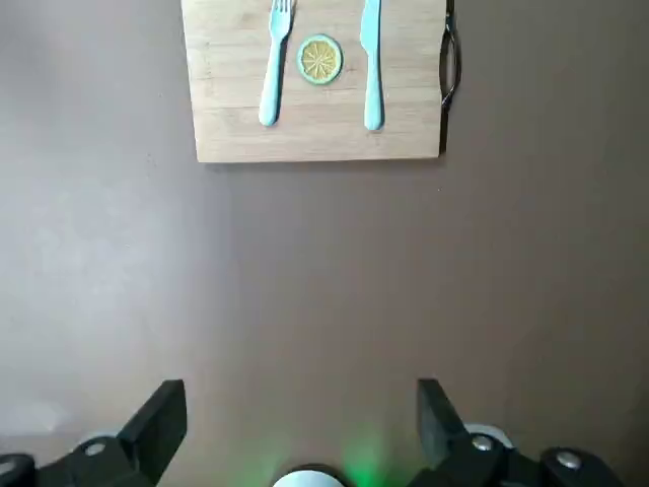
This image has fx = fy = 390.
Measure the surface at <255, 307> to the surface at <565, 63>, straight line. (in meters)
0.550 m
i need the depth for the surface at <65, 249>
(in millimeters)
598 mm
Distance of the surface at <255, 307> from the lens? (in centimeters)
61.5 cm
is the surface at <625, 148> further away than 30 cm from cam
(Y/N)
Y
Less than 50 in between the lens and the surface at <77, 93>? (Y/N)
Y
